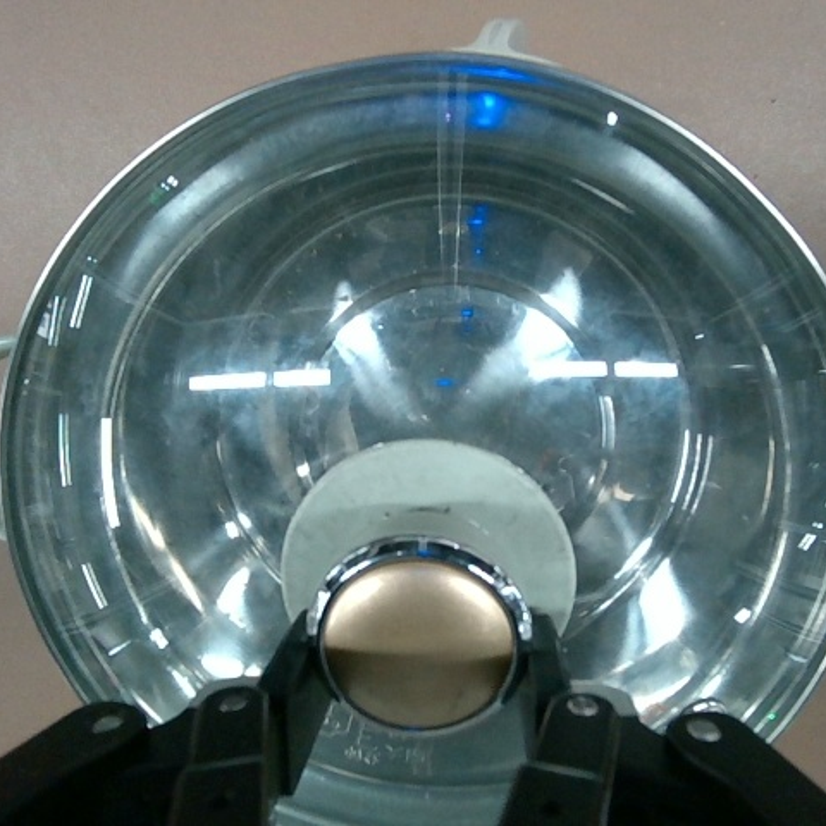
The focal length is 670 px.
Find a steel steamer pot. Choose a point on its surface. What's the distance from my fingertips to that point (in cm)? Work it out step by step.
Where the fingertips would meet: at (424, 672), depth ≈ 16.4 cm
Steel steamer pot: at (448, 300), depth ≈ 24.9 cm
Forward = object depth − fingertip depth = 24.9 − 16.4 = 8.5 cm
Right of the fingertips ≈ 0.3 cm
Down from the fingertips ≈ -10.7 cm
Straight-line distance = √(forward² + right² + down²) = √(8.5² + 0.3² + (-10.7)²) = 13.7 cm
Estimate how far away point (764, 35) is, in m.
0.27
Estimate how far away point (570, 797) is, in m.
0.09
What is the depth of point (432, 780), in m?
0.23
